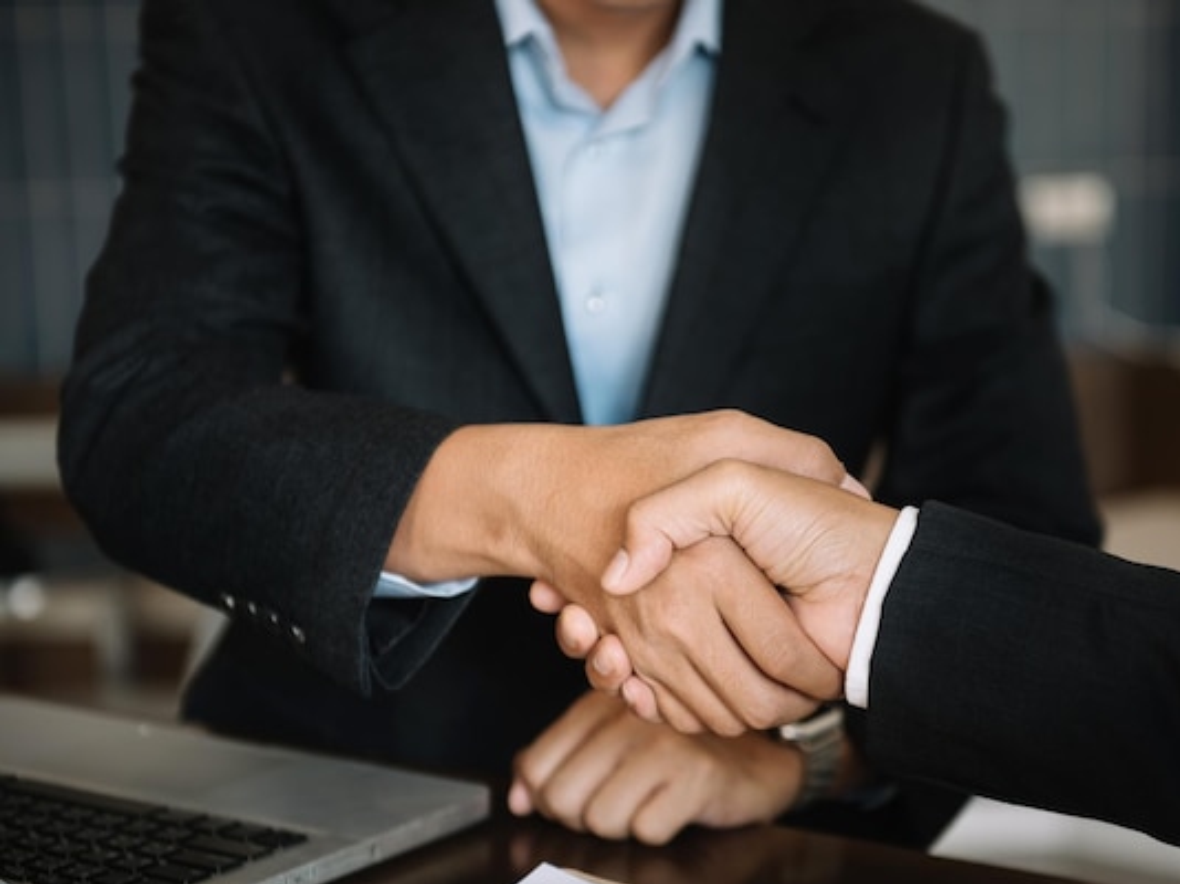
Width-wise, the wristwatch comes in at 4 cm.
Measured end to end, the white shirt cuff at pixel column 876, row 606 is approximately 10 cm.
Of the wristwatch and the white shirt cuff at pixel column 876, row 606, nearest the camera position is the white shirt cuff.
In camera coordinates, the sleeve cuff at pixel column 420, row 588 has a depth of 154 cm.
